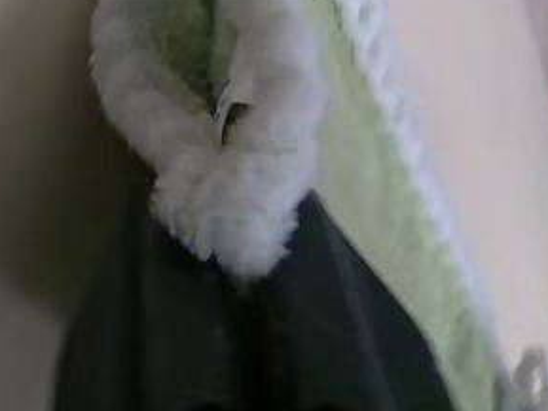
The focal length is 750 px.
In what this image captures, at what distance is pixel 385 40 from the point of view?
6.64 inches

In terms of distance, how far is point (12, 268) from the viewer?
80 mm

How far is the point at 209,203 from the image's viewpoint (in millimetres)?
68

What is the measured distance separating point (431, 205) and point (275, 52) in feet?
0.377

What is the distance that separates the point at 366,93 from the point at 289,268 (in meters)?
0.101

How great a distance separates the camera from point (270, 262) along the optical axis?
0.068 meters

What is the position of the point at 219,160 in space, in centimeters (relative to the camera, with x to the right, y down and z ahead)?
(-0.5, -0.4, 7.3)

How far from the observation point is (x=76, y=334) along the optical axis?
63 mm

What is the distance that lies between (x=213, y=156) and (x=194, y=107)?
0.011 m

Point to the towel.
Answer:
(241, 35)

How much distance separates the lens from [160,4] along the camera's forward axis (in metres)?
0.092

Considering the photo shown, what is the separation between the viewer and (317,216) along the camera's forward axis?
7.2 cm

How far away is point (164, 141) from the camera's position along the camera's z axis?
0.078 metres

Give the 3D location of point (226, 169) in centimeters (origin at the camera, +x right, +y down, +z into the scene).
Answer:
(-0.4, -0.3, 7.1)
